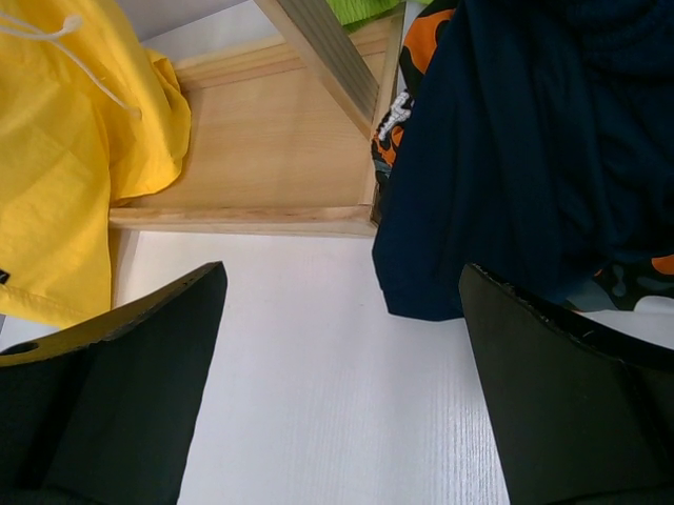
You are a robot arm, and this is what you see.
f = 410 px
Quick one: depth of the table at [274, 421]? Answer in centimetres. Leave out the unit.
42.1

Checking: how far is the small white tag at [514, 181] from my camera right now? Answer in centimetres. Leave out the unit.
no small white tag visible

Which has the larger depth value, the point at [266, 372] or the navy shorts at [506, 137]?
point at [266, 372]

